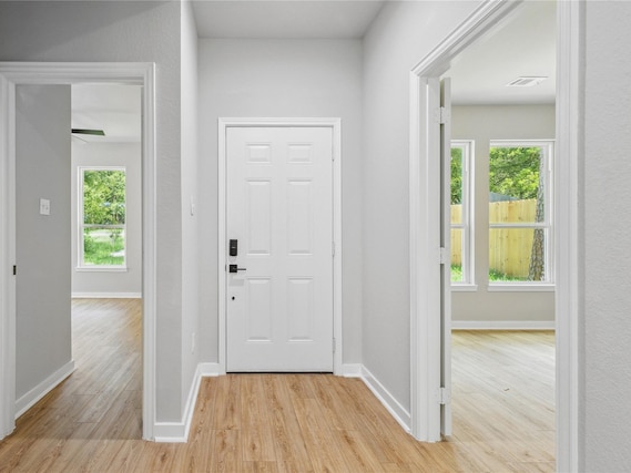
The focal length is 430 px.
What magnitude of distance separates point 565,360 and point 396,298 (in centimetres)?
143

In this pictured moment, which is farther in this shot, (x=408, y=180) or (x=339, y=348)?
(x=339, y=348)

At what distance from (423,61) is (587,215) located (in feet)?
4.60

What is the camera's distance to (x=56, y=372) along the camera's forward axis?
3229 millimetres

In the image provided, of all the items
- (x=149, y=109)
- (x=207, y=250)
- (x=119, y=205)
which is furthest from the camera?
(x=119, y=205)

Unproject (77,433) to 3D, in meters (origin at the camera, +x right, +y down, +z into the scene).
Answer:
(-1.38, 1.14, 2.46)

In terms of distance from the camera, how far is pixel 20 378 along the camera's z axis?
108 inches

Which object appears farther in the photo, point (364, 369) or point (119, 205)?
point (119, 205)

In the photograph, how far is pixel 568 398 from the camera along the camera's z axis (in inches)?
53.7

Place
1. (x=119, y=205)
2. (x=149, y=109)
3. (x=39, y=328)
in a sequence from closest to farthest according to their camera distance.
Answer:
(x=149, y=109) < (x=39, y=328) < (x=119, y=205)

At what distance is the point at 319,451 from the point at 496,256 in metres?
4.07

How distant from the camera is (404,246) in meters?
2.63

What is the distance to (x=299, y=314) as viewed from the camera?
3594 mm

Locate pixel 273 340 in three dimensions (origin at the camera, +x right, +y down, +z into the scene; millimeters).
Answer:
(-349, 860, 3568)

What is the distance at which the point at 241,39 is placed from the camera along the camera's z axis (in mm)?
3502

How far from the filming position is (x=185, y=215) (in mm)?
2657

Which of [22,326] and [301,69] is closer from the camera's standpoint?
[22,326]

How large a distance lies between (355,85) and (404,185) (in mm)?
1356

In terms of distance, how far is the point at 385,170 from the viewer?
9.75ft

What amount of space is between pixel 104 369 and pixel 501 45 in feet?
14.2

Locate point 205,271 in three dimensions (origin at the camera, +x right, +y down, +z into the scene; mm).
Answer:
(-896, 289, 3508)

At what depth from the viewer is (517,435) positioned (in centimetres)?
255

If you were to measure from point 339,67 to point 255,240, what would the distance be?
160cm
